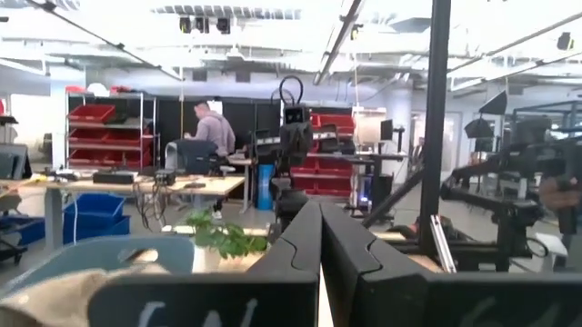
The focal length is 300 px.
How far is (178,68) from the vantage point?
4878 millimetres

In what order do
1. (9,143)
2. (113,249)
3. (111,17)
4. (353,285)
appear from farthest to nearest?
(111,17)
(9,143)
(113,249)
(353,285)

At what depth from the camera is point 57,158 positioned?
14.637ft

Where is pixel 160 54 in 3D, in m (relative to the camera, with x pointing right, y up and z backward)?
(-2.113, 1.787, -4.650)

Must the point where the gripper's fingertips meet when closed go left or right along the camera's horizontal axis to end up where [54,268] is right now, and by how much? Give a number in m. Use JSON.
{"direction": "left", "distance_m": 0.332}

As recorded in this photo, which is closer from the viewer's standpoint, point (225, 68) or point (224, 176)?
point (224, 176)

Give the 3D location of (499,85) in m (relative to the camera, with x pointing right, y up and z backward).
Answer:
(3.335, 1.302, -4.708)

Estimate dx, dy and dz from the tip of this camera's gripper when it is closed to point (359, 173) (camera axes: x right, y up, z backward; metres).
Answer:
(0.951, -0.079, -4.164)

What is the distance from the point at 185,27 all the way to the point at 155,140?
5.714 ft

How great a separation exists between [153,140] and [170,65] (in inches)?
50.92

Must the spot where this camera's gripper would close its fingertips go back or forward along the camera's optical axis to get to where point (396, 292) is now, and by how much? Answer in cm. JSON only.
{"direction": "back", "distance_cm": 6.5}

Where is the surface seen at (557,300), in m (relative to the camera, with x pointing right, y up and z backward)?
(0.032, -0.016, -0.035)

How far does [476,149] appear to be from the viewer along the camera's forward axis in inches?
180.67

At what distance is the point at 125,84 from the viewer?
4.823 metres

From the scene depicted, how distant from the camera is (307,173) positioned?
182.21 inches

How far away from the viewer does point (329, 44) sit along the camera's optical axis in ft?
13.379

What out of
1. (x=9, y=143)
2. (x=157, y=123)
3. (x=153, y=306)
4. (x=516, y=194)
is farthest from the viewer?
(x=157, y=123)

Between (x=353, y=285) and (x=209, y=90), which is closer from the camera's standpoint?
(x=353, y=285)

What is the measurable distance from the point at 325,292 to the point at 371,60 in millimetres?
4874

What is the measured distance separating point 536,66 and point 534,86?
299 mm

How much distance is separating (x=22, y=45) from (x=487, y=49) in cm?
705.2

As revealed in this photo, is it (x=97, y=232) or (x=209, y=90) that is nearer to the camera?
(x=97, y=232)

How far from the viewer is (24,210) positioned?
10.456 feet

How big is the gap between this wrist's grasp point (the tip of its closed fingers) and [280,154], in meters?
0.548

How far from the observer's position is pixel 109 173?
2.146 m

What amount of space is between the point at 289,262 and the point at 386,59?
5287 millimetres

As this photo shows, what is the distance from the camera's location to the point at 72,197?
2.800 m
